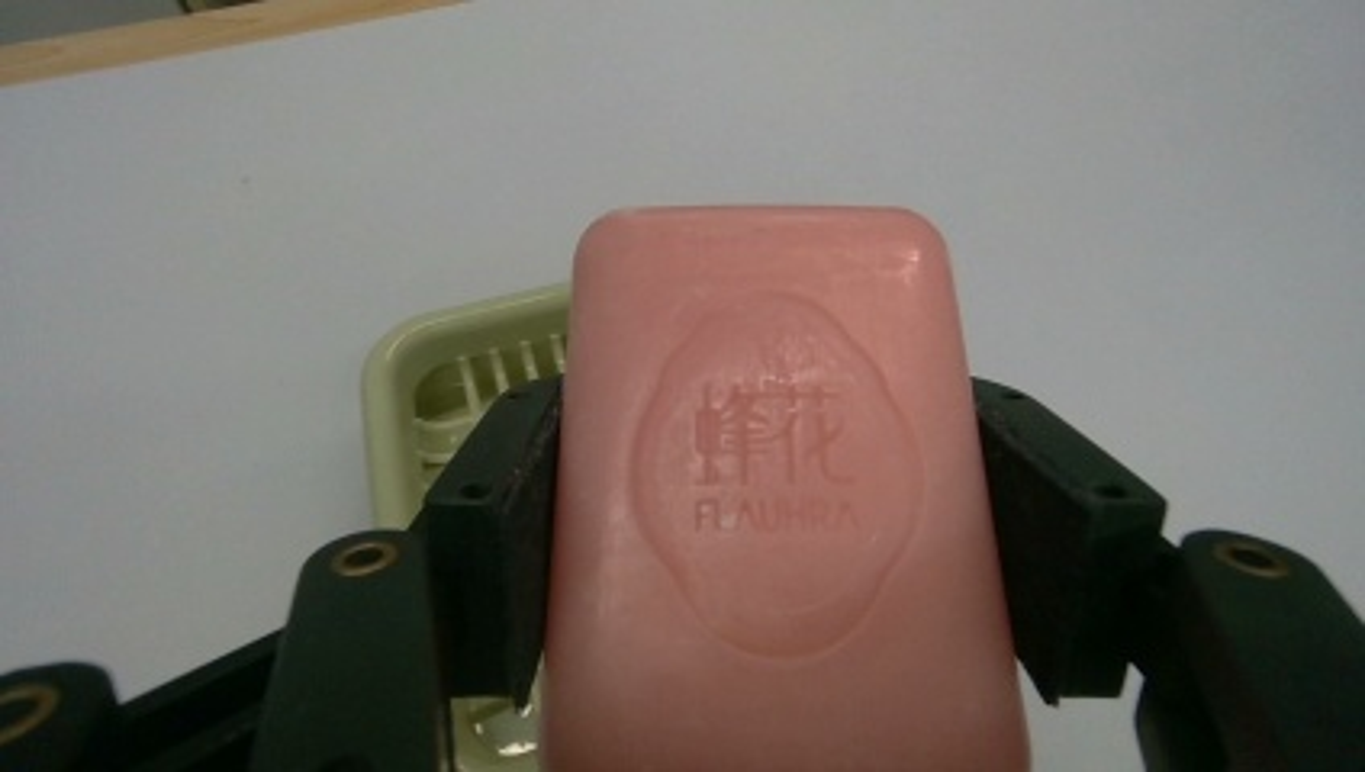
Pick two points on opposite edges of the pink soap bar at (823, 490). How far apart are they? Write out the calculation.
Real size: about 4.4 cm
Endpoints: (558, 490), (983, 490)
Size in the image = 983 - 558 = 425 px
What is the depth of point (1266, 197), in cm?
27.6
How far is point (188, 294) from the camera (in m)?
0.23
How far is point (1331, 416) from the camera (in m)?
0.22
